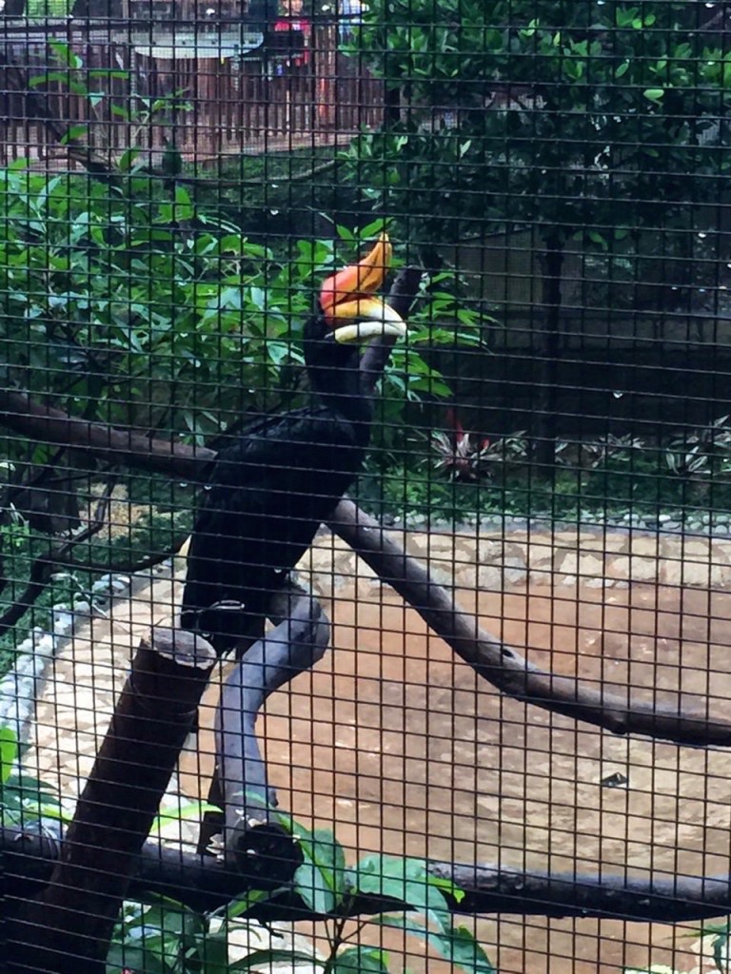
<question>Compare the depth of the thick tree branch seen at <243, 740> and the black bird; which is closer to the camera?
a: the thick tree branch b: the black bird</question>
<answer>a</answer>
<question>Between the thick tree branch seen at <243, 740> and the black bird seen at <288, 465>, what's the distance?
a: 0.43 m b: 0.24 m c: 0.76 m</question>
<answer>c</answer>
